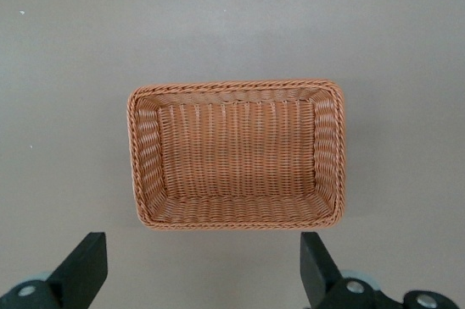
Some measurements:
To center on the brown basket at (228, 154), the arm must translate right.
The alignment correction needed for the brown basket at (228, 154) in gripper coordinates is 1.6cm right and 4.4cm down.
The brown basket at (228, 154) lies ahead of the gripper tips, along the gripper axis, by 41.9cm.
